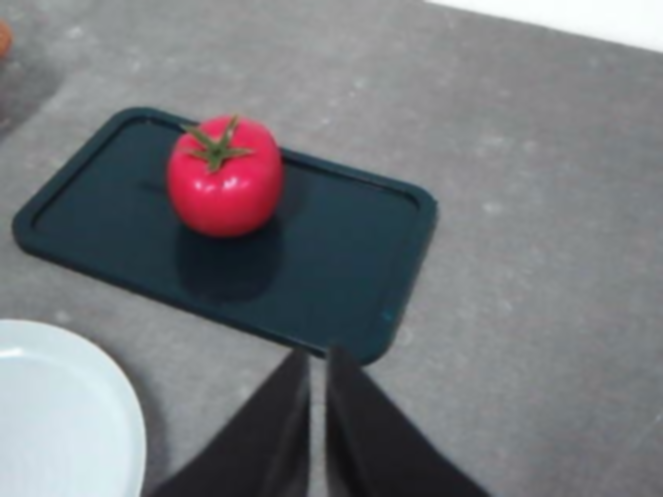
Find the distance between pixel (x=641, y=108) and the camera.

631 mm

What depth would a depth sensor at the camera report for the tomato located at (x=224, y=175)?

448 mm

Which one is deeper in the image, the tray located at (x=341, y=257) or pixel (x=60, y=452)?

The tray located at (x=341, y=257)

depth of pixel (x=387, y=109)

608 mm

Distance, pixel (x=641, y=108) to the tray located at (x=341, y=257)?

330 mm

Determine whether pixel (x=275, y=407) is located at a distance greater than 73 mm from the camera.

Yep

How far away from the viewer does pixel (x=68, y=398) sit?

401 mm

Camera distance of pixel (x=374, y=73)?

642 mm

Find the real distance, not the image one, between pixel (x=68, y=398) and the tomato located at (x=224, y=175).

159 mm

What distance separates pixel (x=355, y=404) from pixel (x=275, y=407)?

11 mm

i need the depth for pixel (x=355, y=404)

100 mm

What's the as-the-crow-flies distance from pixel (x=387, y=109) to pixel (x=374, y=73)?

53 mm

